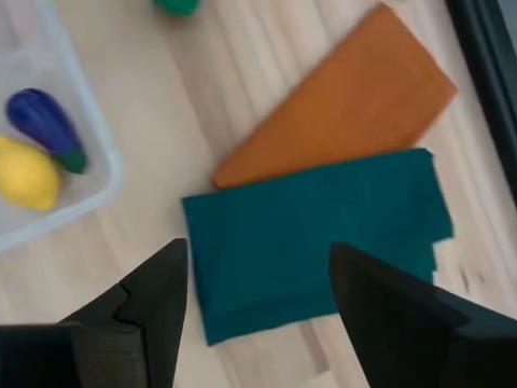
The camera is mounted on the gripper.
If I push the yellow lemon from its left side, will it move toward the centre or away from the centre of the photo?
toward the centre
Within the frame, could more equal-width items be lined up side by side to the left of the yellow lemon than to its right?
no
